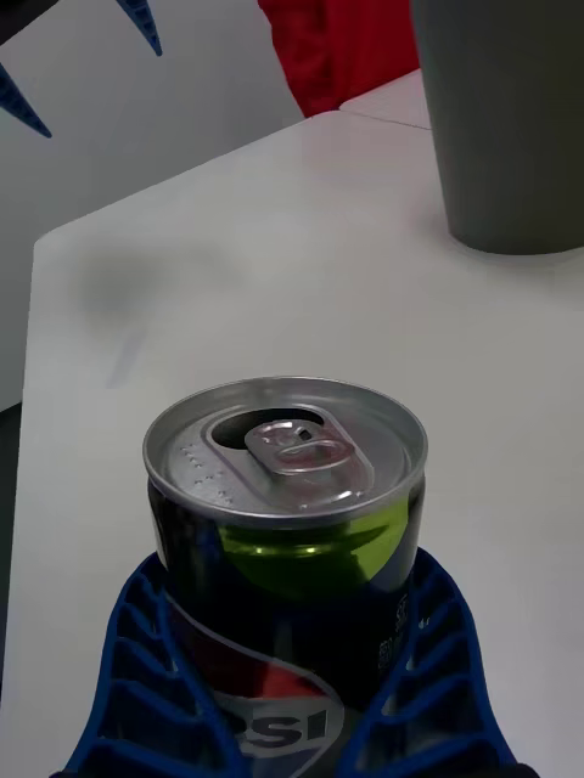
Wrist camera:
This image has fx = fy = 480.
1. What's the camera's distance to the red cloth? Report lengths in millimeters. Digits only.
869
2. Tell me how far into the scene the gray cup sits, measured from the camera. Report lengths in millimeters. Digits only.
309
